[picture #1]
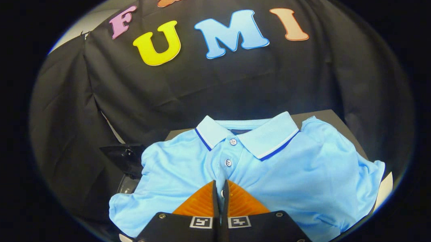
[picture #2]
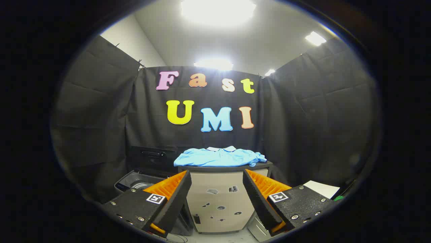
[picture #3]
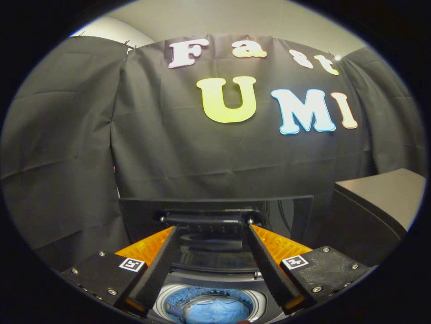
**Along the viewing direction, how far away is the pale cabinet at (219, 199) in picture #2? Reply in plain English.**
The pale cabinet at (219, 199) in picture #2 is at a depth of 396 millimeters.

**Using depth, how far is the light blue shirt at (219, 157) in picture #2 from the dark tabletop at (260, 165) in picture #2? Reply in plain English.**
The dark tabletop at (260, 165) in picture #2 lies at a distance from the light blue shirt at (219, 157) in picture #2 of about 187 millimeters.

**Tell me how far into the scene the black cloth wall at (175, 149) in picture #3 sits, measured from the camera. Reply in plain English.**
Relative to the camera, the black cloth wall at (175, 149) in picture #3 sits at a depth of 720 millimeters.

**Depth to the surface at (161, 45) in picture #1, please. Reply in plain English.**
Looking through the camera, the surface at (161, 45) in picture #1 is about 638 millimeters away.

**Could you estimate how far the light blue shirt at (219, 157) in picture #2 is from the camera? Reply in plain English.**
The distance between the lens and the light blue shirt at (219, 157) in picture #2 is 477 millimeters.

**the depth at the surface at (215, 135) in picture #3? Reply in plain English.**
The camera sees the surface at (215, 135) in picture #3 at a depth of 744 millimeters.

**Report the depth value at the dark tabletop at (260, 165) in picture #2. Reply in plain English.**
Measured from the camera, the dark tabletop at (260, 165) in picture #2 is 391 millimeters away.

